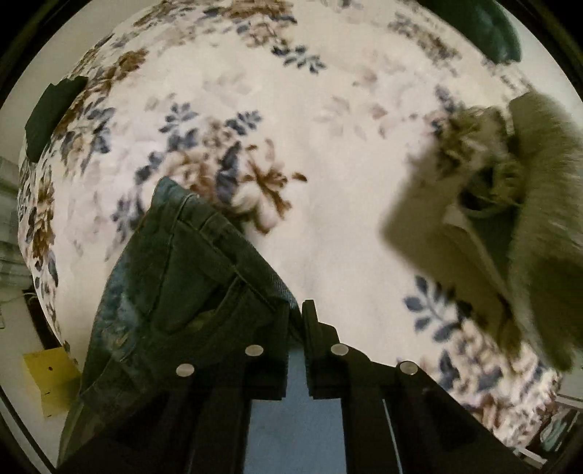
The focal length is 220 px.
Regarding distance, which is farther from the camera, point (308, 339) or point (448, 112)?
point (448, 112)

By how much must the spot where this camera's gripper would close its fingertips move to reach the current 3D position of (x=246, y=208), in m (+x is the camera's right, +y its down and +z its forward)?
(-0.048, -0.075, 0.092)

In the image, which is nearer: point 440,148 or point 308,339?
point 308,339

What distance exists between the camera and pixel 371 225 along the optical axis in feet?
0.730

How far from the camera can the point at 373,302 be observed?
21.1 centimetres

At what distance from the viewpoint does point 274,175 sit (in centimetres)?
22.9

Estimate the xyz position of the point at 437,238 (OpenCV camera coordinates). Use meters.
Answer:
(0.164, -0.011, 0.218)

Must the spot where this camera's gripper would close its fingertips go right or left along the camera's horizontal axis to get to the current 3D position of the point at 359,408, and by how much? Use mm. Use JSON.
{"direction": "right", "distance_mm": 19}

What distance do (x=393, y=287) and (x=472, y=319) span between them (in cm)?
12.9

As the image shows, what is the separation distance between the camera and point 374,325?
0.208 m

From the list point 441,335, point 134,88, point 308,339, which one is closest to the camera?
point 308,339

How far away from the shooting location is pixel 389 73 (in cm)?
26.1

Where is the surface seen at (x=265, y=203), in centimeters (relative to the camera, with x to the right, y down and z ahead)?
(-2.9, -4.5, 22.4)

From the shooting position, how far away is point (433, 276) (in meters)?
0.213

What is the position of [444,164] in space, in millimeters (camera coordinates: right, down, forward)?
(201, -111, 235)

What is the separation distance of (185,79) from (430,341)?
0.506 meters

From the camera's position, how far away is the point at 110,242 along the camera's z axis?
0.748 ft

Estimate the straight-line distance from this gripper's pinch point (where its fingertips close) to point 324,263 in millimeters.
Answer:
93

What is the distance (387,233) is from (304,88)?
8.69 inches

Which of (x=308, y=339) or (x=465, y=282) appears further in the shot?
(x=465, y=282)

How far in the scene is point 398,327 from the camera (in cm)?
20.7

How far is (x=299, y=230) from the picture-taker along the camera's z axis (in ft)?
0.726

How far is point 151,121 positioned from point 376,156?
0.318 m

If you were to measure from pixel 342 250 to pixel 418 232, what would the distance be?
92 mm

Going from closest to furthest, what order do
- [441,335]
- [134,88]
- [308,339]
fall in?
[308,339] < [441,335] < [134,88]

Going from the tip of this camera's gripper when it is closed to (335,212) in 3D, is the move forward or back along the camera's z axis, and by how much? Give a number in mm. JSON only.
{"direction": "forward", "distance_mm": 94}

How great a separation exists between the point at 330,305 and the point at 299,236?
74 millimetres
